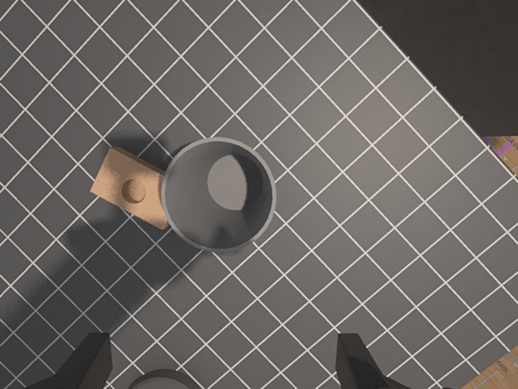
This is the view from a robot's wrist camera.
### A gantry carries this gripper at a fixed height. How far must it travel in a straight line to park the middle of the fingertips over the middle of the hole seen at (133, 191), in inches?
Roughly 5 inches

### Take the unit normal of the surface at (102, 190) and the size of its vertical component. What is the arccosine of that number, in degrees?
Roughly 0 degrees

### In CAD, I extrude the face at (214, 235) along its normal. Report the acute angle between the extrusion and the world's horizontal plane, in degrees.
Roughly 8 degrees

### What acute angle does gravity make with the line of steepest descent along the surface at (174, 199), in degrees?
Roughly 8 degrees

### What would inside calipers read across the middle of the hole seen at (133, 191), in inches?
Roughly 1 inch

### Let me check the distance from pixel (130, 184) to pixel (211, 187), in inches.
Roughly 3 inches

